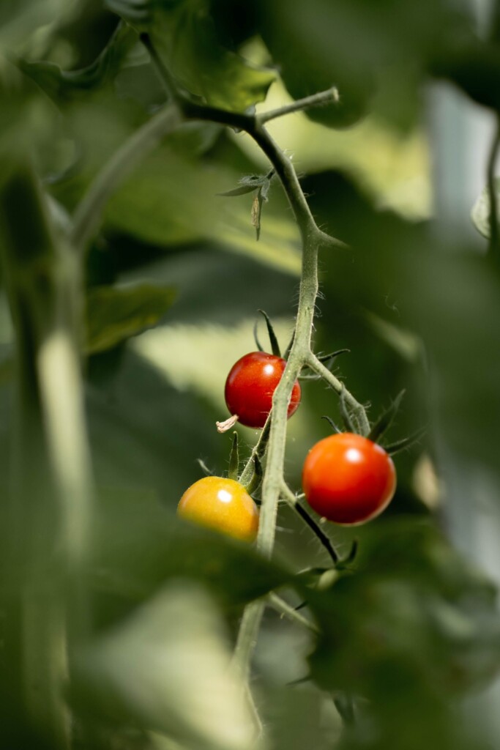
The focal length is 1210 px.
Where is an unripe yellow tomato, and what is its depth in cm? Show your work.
Position in the image: (221, 507)
Opposite edges: (184, 492), (258, 524)
Span in pixels = √((258 - 184)² + (524 - 492)²) = 81 px
Real span ≈ 2.3 cm
Distance = focal length × real span / span in pixels = 1210 × 2.3 / 81 = 34.4 cm
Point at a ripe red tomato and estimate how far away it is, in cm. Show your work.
Position in the image: (348, 478)
Opposite edges: (304, 463), (393, 495)
Span in pixels = √((393 - 304)² + (495 - 463)²) = 95 px
Real span ≈ 2.8 cm
Distance = focal length × real span / span in pixels = 1210 × 2.8 / 95 = 35.7 cm
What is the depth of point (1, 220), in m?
0.45
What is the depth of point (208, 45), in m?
0.41
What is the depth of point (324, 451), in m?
0.36
